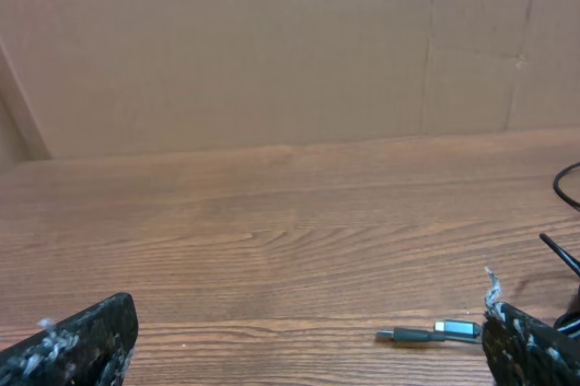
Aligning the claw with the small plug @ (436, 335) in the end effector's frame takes 93mm right and 146mm down.
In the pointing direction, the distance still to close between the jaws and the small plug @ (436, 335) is 123mm.
